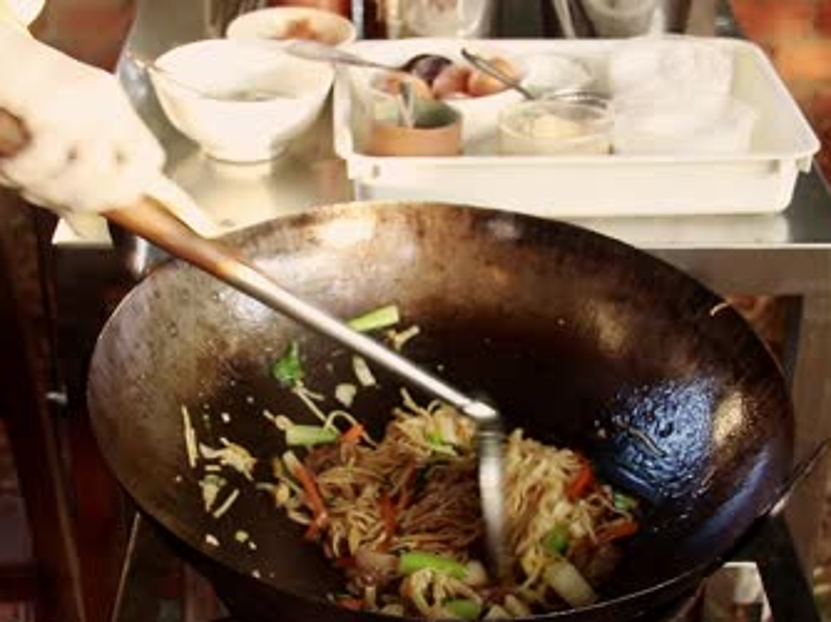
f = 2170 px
From the camera's point of view, which is nearer: the kitchen utensil at pixel 302,312 or the white ceramic bowl at pixel 240,95?
Answer: kitchen utensil
Check whether pixel 65,3 lies at a greater depth than the white plastic tray at pixel 588,172. Write 1 for yes and 0 for no.
Answer: 1
What's the 3D distance pixel 687,362 to the white ceramic bowl at pixel 240,95 in m? No need to be exact. Just the number.
Answer: 0.6
State how much farther from the camera pixel 210,115 is than pixel 687,362. (in m) No need to be exact. Just the number.
Answer: 0.3
the camera and pixel 526,359 less than 3.5 meters apart? Write 1 for yes and 0 for no.
Answer: 1
